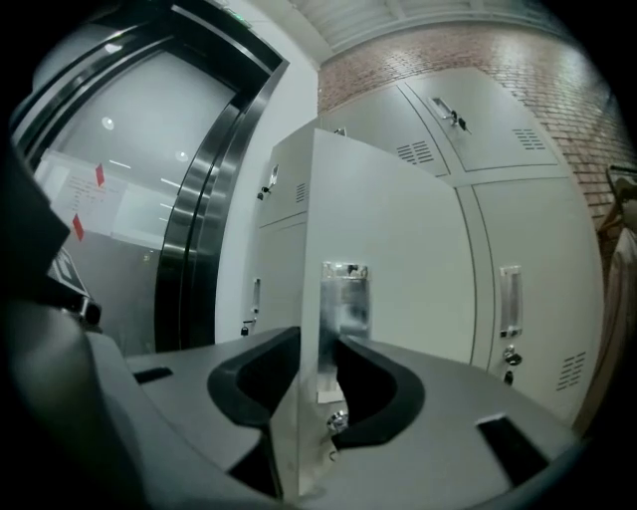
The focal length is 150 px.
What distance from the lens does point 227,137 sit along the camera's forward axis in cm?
51.8

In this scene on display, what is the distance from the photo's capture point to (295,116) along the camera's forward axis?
909 mm

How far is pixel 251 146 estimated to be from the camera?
21.94 inches

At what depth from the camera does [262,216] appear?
20.39 inches

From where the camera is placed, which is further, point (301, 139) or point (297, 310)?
point (301, 139)

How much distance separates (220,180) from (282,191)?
8.97 inches

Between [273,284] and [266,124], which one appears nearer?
[273,284]

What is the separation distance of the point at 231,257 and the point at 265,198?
0.25 meters

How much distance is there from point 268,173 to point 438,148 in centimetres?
59.3

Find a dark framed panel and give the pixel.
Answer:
[198,198]

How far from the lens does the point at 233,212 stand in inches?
19.24

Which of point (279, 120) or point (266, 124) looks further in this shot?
point (279, 120)

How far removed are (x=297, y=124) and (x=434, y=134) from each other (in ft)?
3.51

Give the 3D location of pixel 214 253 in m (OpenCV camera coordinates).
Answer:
(-0.324, 0.000, 0.415)

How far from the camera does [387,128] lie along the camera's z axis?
0.29m

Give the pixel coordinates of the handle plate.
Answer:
[344, 298]

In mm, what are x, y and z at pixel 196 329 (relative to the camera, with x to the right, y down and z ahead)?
(-352, 220, 337)

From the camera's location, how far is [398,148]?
0.27m

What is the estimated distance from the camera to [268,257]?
0.44m
